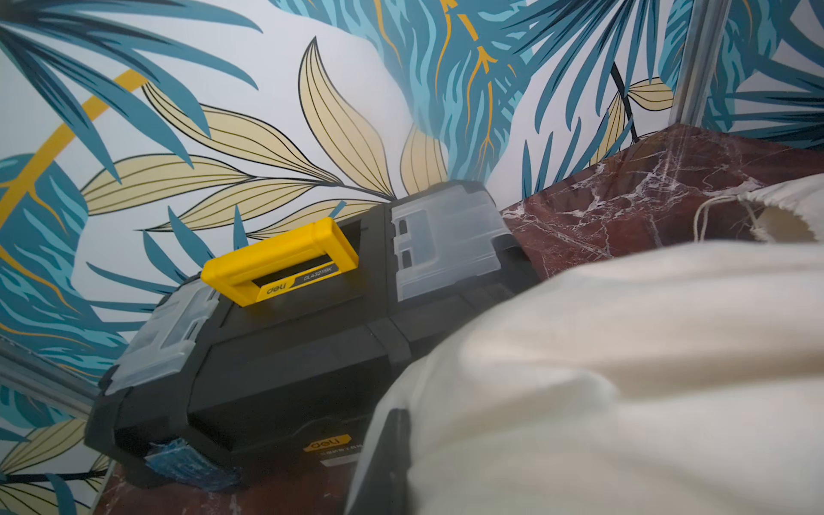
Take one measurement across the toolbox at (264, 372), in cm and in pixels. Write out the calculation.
Actual span ≈ 38.6 cm
Opposite edges: (86, 442), (532, 268)
Apparent span = √((532 - 86)² + (442 - 268)²) = 479 px
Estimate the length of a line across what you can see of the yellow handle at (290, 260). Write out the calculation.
Actual span ≈ 12.5 cm
Opposite edges: (215, 288), (347, 240)
Apparent span = √((347 - 215)² + (288 - 240)²) = 140 px
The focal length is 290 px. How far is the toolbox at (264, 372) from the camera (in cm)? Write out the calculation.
Depth = focal length · actual span / apparent span = 290 · 38.6 / 479 = 23.4 cm
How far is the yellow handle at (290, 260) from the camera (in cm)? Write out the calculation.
Depth = focal length · actual span / apparent span = 290 · 12.5 / 140 = 25.9 cm
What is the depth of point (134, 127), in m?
0.348
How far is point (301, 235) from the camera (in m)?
0.236
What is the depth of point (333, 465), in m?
0.312
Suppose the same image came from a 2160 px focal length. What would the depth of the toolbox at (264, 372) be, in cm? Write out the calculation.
Depth = focal length · actual span / apparent span = 2160 · 38.6 / 479 = 174.1 cm
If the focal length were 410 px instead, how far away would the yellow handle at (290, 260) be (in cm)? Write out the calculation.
Depth = focal length · actual span / apparent span = 410 · 12.5 / 140 = 36.6 cm
